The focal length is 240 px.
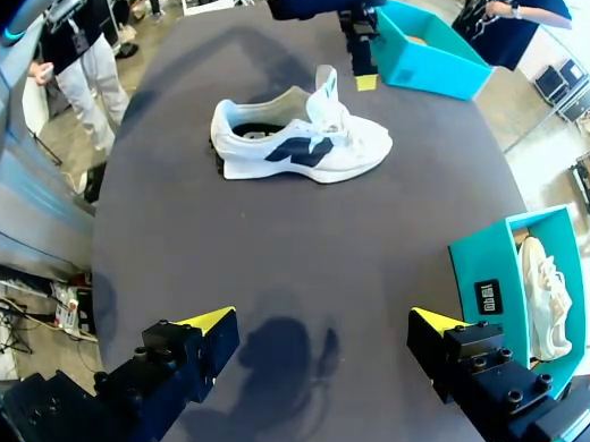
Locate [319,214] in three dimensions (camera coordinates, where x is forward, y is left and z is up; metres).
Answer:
(0.365, -0.037, 0.010)

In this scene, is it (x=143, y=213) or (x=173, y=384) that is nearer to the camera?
(x=173, y=384)

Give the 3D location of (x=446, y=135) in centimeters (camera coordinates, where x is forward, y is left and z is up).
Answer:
(44.9, -34.6, 20.4)

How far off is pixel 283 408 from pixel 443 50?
103.2 centimetres

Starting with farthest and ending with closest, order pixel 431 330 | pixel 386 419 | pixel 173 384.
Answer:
pixel 386 419 → pixel 431 330 → pixel 173 384

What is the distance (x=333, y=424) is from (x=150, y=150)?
0.568 m

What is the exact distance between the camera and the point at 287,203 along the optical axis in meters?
0.369

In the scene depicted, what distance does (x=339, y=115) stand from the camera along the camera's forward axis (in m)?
0.324

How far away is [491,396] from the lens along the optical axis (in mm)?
32

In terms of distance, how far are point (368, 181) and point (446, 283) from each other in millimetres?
225

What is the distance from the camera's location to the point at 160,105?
0.433 meters

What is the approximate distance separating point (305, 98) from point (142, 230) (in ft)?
1.088

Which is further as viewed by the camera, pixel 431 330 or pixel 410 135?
pixel 410 135

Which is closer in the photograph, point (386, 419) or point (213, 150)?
point (386, 419)

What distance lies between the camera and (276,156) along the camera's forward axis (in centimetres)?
33.5

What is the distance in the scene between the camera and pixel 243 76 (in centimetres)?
46.9

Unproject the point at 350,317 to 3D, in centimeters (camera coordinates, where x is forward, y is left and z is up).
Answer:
(31.6, -7.6, -13.9)

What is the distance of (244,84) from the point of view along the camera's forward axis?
1.505 ft

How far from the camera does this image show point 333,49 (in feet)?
1.743

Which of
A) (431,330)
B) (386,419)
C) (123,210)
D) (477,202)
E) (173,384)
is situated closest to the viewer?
(173,384)

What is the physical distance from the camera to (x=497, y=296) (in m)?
0.240

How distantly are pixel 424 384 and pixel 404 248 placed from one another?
0.780 feet

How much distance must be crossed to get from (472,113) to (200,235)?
0.744 metres
